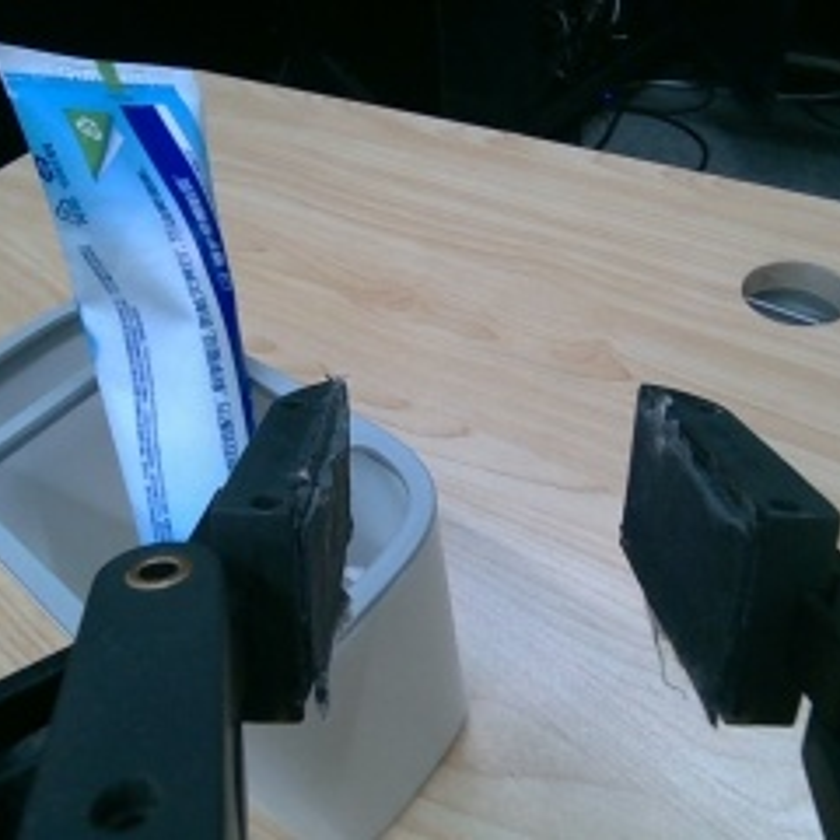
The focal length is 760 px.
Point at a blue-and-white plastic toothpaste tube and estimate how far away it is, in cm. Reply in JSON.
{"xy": [106, 113], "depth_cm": 17.7}
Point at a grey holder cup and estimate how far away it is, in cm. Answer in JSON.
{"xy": [12, 453], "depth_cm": 20.1}
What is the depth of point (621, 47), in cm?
172.7
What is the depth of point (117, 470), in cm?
21.4
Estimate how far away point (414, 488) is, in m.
0.168
